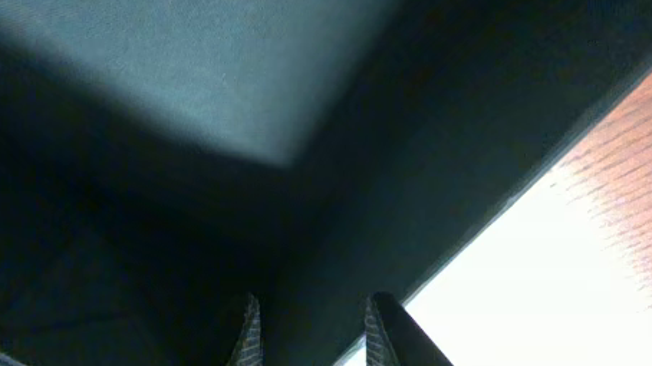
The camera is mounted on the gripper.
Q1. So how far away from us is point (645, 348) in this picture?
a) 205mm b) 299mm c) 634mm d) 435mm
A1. a

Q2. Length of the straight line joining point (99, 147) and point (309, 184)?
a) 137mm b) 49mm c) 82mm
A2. c

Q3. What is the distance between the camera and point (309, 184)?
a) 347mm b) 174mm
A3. b

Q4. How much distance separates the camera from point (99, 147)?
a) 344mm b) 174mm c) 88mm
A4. b

